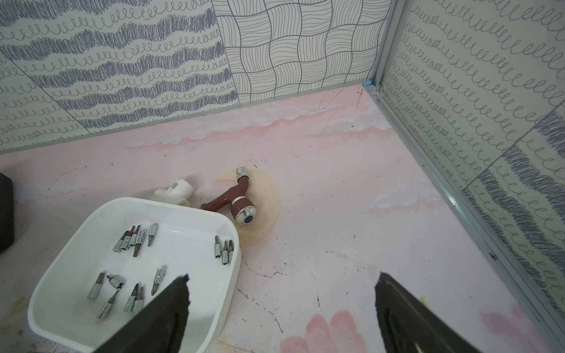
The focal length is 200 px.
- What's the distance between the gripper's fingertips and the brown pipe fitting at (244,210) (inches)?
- ~8.9 in
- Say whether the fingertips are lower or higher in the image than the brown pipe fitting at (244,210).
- Lower
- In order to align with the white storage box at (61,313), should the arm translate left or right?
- Left
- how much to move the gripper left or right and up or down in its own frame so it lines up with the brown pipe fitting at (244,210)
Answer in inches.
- 2.3 in to the left, then 4.0 in down
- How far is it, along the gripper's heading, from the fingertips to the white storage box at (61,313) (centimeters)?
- ~9.0 cm
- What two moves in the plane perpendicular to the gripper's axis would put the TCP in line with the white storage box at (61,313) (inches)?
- 11.3 in to the left, then 7.2 in down
